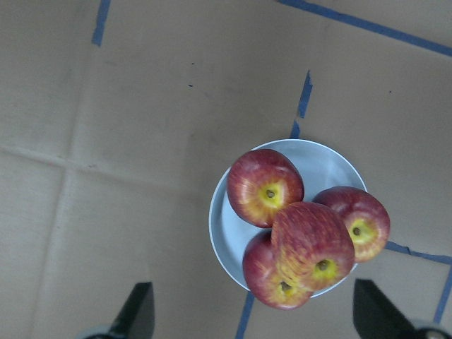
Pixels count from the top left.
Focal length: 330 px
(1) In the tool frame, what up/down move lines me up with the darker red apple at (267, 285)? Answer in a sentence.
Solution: The up/down move of the end effector in its own frame that lines it up with the darker red apple at (267, 285) is 0.071 m down.
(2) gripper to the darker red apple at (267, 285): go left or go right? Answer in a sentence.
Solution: From the hand's current position, the darker red apple at (267, 285) is to the right.
